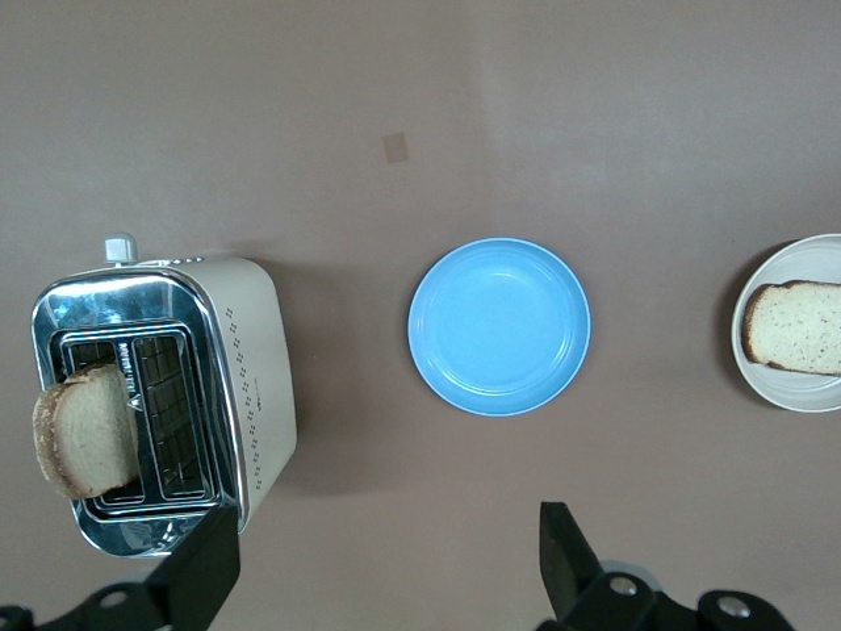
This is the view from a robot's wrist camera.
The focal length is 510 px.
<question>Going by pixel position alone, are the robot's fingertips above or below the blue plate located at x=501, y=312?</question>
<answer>below</answer>
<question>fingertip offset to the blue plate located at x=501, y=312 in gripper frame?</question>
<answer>9.5 cm right, then 3.6 cm up, then 41.0 cm forward</answer>
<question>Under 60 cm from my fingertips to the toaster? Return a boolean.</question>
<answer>true</answer>
